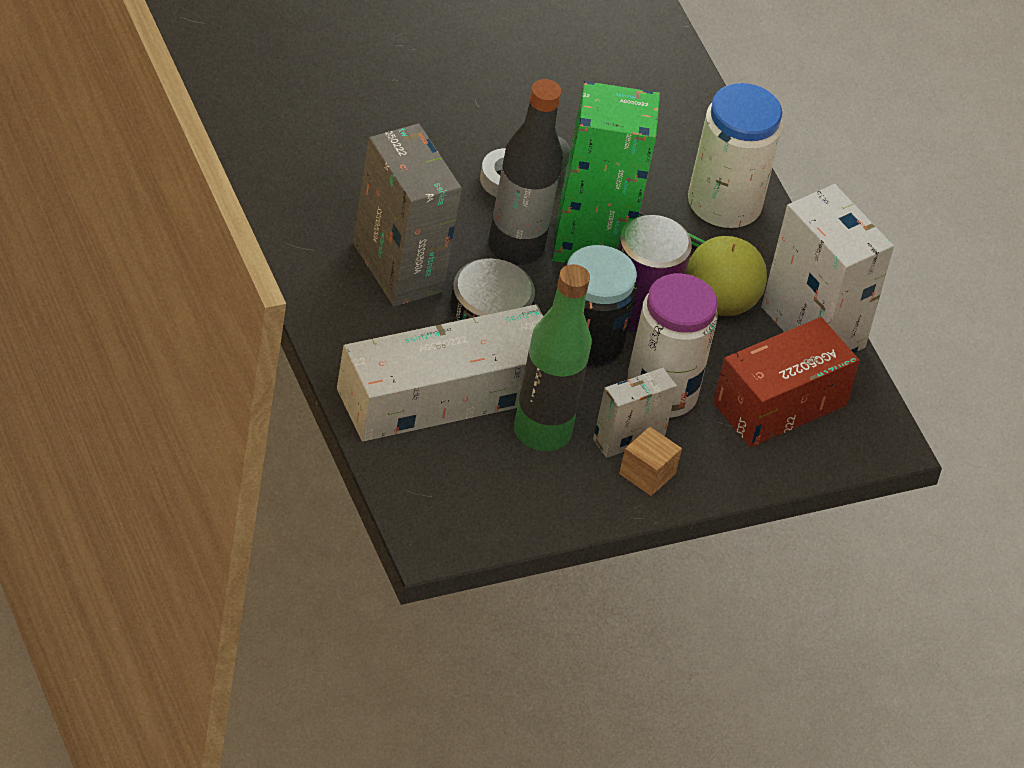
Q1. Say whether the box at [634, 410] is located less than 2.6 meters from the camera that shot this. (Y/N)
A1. N.

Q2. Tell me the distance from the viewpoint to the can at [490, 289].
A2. 4.81 meters, roughly.

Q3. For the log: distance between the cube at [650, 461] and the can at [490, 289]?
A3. Around 0.27 meters.

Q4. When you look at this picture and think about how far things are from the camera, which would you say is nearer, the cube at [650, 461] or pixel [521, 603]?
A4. The cube at [650, 461] sits closer.

